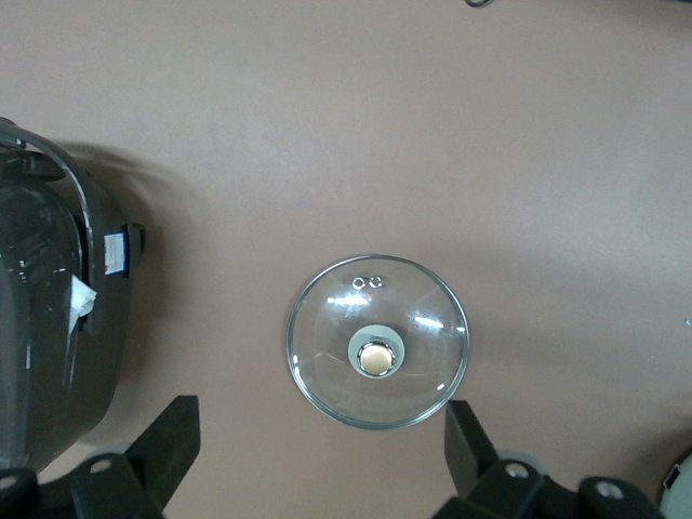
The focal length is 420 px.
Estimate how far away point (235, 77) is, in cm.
52.3
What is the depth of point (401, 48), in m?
0.510
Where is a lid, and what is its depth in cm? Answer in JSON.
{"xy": [378, 337], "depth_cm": 51.8}
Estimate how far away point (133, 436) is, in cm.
60.2
